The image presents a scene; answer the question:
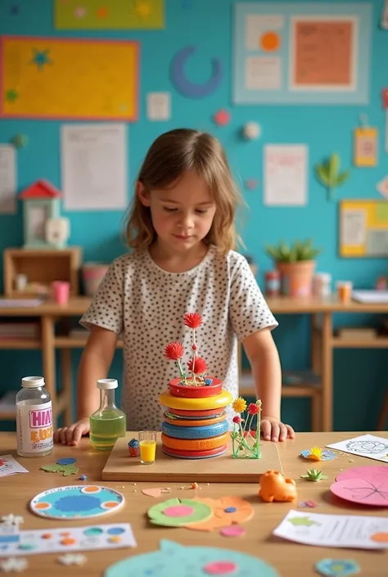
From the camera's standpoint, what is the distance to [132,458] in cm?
127

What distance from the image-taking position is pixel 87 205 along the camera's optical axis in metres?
3.26

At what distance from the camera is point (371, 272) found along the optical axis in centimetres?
330

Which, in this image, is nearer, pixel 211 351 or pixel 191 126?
pixel 211 351

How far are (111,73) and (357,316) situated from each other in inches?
58.7

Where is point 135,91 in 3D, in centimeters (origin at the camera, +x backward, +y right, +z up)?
(-320, -25, 84)

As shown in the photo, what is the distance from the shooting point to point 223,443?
4.22ft

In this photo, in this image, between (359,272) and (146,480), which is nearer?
(146,480)

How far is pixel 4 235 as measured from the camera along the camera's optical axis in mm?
3295

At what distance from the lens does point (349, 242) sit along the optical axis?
129 inches

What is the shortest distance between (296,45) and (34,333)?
1.62m

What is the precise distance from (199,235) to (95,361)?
0.36 meters

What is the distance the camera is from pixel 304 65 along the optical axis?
10.5ft

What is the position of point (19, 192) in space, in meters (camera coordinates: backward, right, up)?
(-3.27, -0.76, 0.42)

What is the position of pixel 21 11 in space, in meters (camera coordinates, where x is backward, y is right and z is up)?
(-3.17, -0.73, 1.17)

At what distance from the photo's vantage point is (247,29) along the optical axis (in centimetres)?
317

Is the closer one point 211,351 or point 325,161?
point 211,351

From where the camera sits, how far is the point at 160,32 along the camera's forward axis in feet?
10.4

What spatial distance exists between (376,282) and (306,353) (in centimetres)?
44

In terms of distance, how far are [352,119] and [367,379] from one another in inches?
44.9

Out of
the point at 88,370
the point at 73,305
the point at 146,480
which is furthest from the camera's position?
the point at 73,305

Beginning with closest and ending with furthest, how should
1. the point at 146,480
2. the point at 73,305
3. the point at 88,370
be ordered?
the point at 146,480 → the point at 88,370 → the point at 73,305

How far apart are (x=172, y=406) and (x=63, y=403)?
2.03 m
